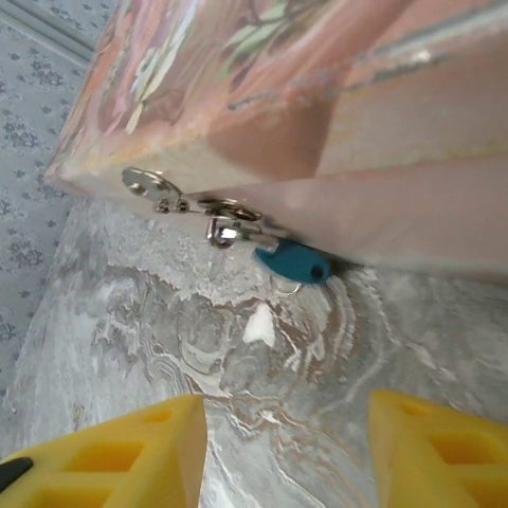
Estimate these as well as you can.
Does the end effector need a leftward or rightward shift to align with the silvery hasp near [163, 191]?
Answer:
Left.
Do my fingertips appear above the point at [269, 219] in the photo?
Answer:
No.
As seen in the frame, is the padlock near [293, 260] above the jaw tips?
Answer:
Yes.
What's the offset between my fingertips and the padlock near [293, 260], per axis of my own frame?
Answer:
0 in right / 0 in up / 2 in forward.
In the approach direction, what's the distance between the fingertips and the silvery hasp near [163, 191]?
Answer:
1 in.
